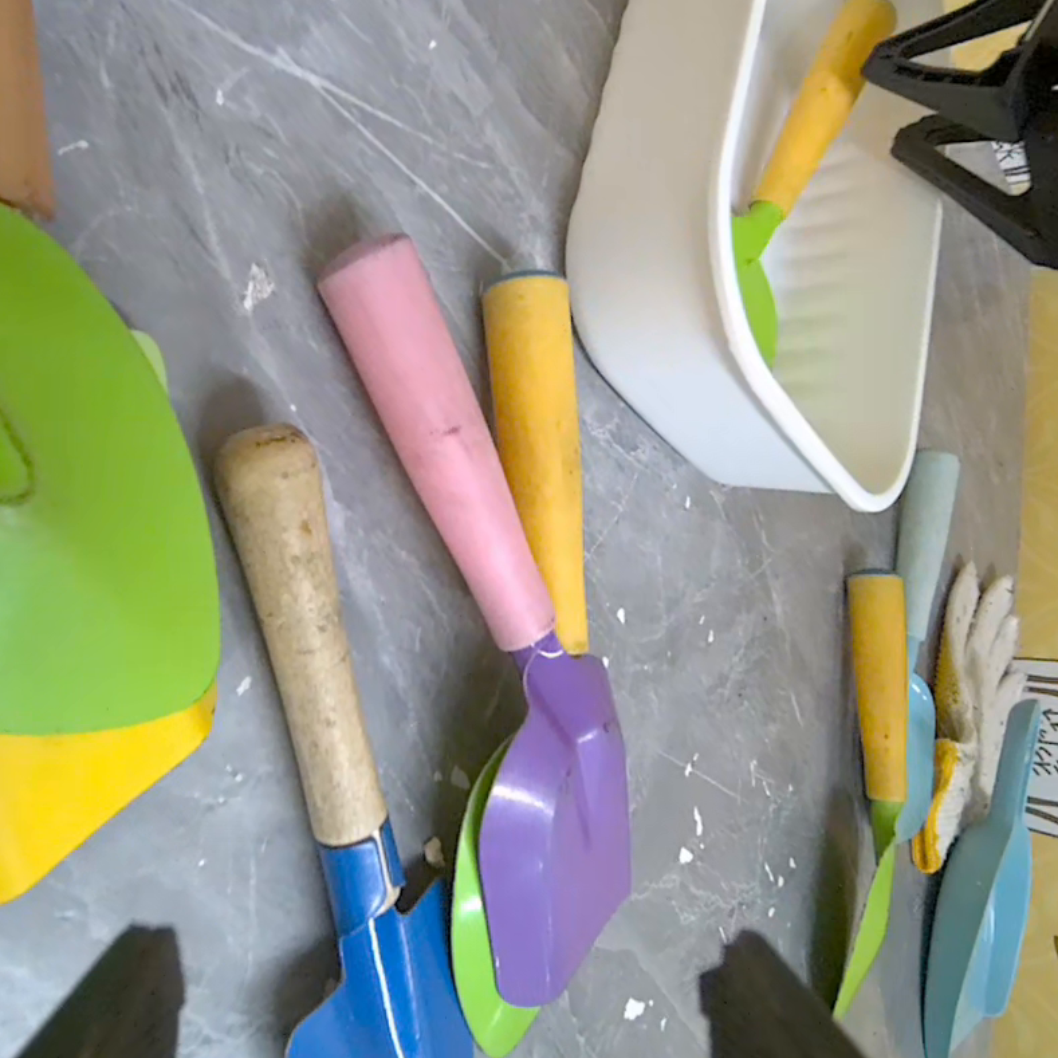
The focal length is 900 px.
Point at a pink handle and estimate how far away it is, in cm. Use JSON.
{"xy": [386, 314], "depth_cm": 21.2}
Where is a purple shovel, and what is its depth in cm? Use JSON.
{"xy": [557, 817], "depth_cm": 23.6}
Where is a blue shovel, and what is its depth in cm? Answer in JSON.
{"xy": [378, 1057], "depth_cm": 21.9}
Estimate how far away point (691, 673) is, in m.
0.347
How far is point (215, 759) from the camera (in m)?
0.201
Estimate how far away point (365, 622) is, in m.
0.234
